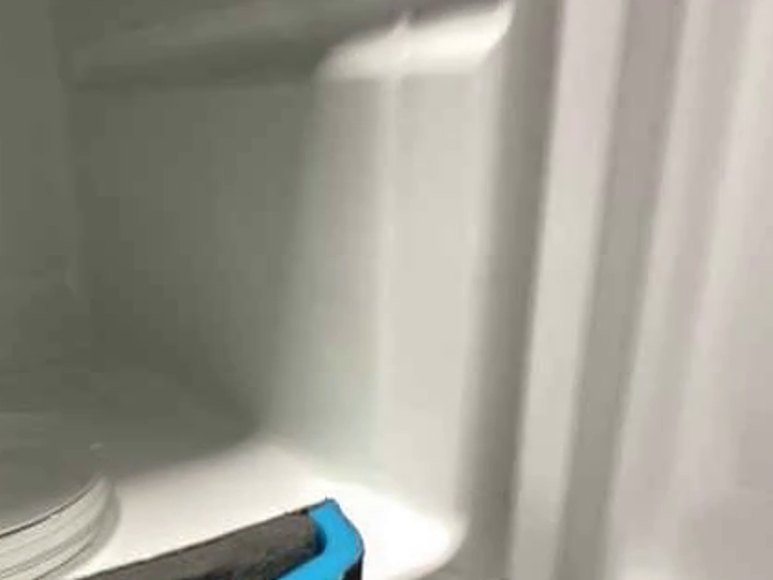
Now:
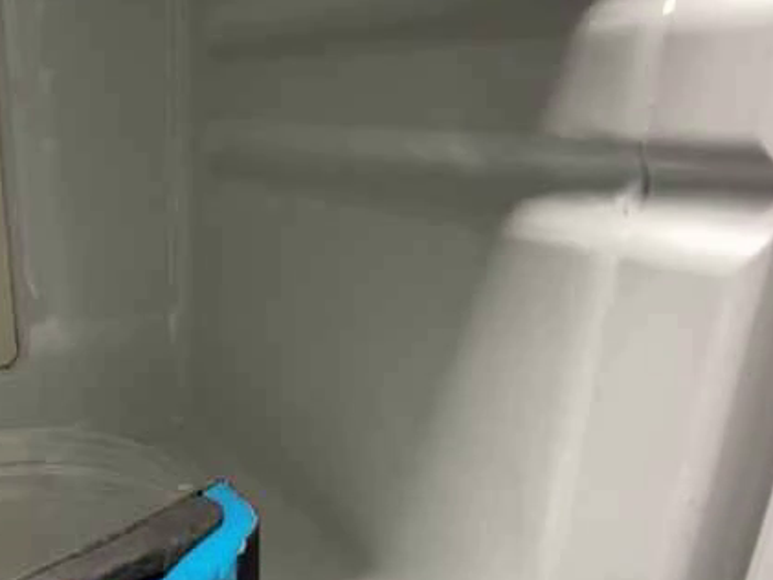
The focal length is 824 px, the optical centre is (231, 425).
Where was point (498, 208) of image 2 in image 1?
[312, 60]
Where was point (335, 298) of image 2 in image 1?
[198, 184]
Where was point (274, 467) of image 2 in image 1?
[168, 362]
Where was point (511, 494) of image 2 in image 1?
[351, 315]
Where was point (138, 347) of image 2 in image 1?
[33, 273]
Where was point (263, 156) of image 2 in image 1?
[124, 67]
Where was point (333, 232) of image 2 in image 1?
[189, 122]
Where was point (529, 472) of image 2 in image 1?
[361, 289]
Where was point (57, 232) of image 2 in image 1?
out of view
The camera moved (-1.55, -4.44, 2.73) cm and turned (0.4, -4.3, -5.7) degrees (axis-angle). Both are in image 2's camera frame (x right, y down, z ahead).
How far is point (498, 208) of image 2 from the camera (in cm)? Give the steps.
Match in image 1: (312, 60)
Lens distortion: small
With the camera's turn undone = (312, 60) rotated by (-0.4, 4.3, 5.7) degrees = (411, 76)
Parallax in y = 76 − 208 = -132 px
Pixels from centre = 76 − 425 = -349 px
Depth = (focal length × move down − pixels from centre × move ahead) ÷ parallax = (824 × (-4.44) − (-349) × 2.73) ÷ (-132) = (-3658.56 − (-952.77)) ÷ (-132) = -2705.79 ÷ (-132) = 20.5 cm
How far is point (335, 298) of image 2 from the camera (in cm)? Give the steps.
Match in image 1: (198, 184)
Lens distortion: small
With the camera's turn undone = (198, 184) rotated by (-0.4, 4.3, 5.7) degrees = (284, 191)
Parallax in y = 191 − 298 = -107 px
Pixels from centre = 191 − 425 = -234 px
Depth = (focal length × move down − pixels from centre × move ahead) ÷ parallax = (824 × (-4.44) − (-234) × 2.73) ÷ (-107) = (-3658.56 − (-638.82)) ÷ (-107) = -3019.74 ÷ (-107) = 28.2 cm
